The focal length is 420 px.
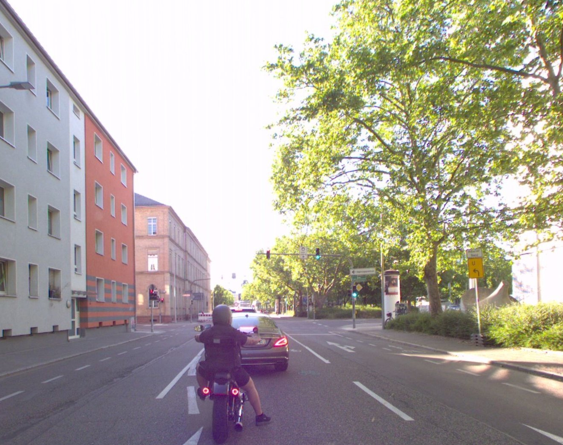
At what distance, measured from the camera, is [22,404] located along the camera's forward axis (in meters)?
6.30

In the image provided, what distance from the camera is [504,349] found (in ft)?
44.9

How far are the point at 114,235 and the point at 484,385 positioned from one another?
77.9ft

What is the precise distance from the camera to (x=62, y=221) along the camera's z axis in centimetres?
1889

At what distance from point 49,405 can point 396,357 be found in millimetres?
9843

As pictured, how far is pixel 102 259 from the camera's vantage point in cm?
2381

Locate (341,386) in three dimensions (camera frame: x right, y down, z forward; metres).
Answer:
(1.16, 3.13, 7.81)

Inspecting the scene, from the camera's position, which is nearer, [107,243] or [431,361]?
[431,361]

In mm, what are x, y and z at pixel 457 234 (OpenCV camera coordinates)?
(8560, 742, 21802)

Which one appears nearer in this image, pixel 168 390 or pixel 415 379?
pixel 168 390

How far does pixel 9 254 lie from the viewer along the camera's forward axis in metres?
14.2

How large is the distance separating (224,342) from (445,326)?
52.7ft

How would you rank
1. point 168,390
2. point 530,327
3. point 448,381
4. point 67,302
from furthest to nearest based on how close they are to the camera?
1. point 67,302
2. point 530,327
3. point 448,381
4. point 168,390

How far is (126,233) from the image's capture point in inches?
1150

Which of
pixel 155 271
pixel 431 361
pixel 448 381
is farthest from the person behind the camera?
pixel 155 271

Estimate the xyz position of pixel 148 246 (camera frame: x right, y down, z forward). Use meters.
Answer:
(-15.72, 2.71, 47.79)

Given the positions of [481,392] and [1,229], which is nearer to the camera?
[481,392]

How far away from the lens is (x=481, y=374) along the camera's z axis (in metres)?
9.42

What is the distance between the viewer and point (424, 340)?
58.2ft

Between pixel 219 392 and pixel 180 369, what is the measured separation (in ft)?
21.4

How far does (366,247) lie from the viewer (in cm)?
5209

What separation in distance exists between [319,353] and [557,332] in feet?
22.0

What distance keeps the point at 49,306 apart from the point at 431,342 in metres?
16.2
